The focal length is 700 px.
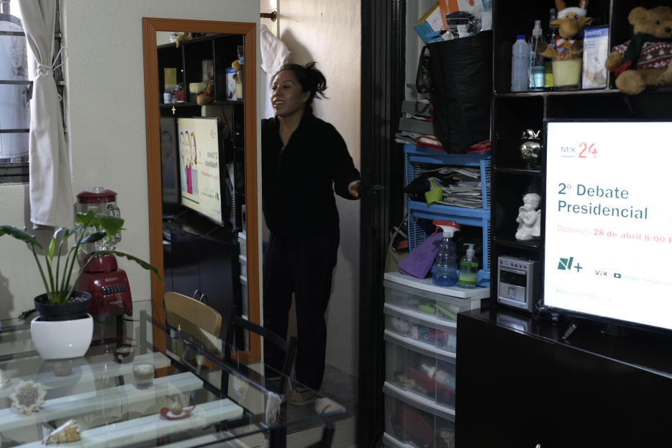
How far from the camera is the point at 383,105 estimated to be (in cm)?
307

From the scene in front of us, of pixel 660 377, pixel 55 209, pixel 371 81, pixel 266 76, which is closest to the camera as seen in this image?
pixel 660 377

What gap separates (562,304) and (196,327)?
1264mm

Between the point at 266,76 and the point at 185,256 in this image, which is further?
the point at 266,76

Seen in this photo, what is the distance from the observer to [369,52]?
2973 millimetres

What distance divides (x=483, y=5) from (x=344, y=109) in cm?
116

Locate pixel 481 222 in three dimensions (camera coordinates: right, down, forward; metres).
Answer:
(0.59, 0.00, 2.85)

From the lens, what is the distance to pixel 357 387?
3.43 metres

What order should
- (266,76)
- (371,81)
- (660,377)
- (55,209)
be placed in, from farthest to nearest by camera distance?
(266,76) → (371,81) → (55,209) → (660,377)

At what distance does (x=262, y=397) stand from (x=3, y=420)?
0.63 m

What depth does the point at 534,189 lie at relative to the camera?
267 cm

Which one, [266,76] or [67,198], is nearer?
[67,198]

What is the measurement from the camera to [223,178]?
3071 mm

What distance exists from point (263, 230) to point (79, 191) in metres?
1.75

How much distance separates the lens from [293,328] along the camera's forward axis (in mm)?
4345

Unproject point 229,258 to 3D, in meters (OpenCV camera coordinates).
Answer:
(-0.48, 0.16, 3.16)

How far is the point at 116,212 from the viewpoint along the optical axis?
2717mm

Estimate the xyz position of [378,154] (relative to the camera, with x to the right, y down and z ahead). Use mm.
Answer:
(188, -305, 3078)

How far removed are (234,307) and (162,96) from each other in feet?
3.16

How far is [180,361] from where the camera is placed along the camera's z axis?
2116 millimetres

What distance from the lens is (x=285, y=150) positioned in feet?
11.1

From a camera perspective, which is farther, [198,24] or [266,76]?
[266,76]

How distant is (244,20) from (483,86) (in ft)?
3.45
